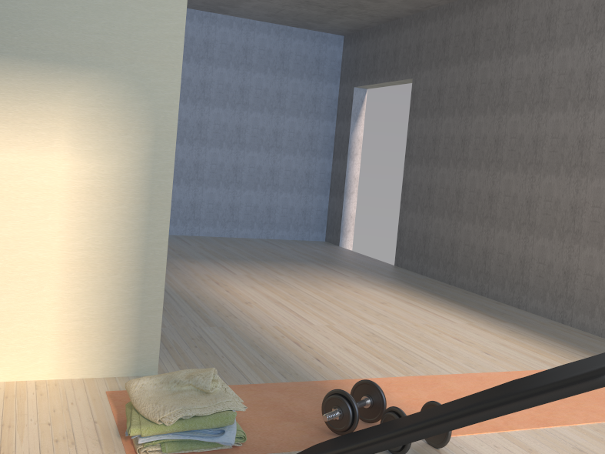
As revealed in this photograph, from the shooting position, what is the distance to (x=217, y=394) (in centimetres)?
255

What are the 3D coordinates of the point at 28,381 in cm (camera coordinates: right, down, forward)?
(-118, 66, 299)

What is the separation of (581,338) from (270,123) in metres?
5.14

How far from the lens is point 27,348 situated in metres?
2.98

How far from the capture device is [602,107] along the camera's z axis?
4.88 m

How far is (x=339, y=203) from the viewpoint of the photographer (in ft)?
29.2

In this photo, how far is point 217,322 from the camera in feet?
14.1

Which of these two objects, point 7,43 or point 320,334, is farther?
point 320,334

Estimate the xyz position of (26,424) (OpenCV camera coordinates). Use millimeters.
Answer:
(-1007, 719, 2547)

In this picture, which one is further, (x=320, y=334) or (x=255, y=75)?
(x=255, y=75)

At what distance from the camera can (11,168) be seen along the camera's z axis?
9.40ft

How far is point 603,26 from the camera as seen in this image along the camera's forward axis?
4.89m

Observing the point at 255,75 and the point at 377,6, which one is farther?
the point at 255,75

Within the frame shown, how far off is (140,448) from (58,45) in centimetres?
167

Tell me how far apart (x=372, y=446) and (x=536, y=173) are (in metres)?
4.19

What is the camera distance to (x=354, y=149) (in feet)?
28.7

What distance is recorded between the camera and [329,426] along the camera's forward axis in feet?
8.76

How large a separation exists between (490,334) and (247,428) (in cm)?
246

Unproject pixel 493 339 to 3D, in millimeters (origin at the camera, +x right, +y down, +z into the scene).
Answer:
(1256, 738, 4472)

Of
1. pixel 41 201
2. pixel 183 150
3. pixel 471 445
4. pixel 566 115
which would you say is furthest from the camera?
pixel 183 150

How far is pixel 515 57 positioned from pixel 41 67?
421 centimetres

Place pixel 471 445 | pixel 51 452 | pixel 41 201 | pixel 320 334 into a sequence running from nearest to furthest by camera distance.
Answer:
pixel 51 452
pixel 471 445
pixel 41 201
pixel 320 334

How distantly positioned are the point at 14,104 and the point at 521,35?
435cm
